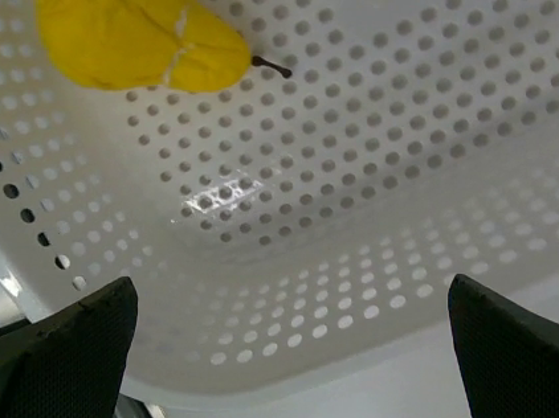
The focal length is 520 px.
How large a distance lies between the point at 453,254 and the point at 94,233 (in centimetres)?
16.1

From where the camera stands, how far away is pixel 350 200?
26.2cm

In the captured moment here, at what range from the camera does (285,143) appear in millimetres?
257

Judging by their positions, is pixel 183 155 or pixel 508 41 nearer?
pixel 508 41

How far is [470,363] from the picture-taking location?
128 mm

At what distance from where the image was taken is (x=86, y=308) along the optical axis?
0.387 ft

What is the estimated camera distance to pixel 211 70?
0.738 ft

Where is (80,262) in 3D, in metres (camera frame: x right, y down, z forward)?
(-0.086, 0.023, 0.225)

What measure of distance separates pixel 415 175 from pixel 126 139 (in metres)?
0.15

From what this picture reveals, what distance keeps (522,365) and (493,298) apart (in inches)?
0.99

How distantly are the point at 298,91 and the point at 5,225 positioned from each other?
0.457ft

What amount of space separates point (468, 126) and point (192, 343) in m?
0.16

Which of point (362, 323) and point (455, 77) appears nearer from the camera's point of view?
point (362, 323)

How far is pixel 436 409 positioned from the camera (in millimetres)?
293

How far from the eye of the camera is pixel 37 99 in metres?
0.24

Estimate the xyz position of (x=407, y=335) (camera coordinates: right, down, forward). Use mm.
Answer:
(47, 47, 188)

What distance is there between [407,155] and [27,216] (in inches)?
6.84

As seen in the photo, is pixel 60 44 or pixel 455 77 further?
pixel 455 77

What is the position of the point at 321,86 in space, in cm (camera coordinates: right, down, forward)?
(2.0, -5.8, 24.8)

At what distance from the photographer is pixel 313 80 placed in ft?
0.81

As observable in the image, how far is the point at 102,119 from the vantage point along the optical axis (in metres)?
0.26

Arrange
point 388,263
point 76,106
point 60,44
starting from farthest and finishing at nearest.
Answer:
point 76,106 → point 388,263 → point 60,44

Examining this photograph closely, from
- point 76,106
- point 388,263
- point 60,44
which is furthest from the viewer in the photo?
point 76,106
